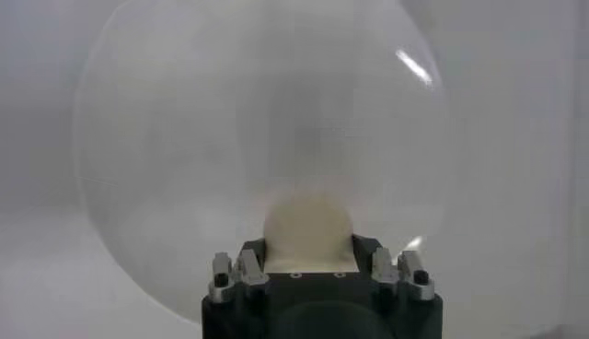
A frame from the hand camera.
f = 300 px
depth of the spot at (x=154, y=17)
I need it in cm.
Approximately 21.7cm.

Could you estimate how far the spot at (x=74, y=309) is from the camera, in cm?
Approximately 24.0cm.

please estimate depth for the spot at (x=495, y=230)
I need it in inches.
Approximately 13.5in.

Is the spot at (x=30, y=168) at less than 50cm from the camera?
Yes.

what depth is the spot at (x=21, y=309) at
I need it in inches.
Approximately 9.1in.

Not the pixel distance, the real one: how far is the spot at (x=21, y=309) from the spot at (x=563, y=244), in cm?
Approximately 56.0cm.

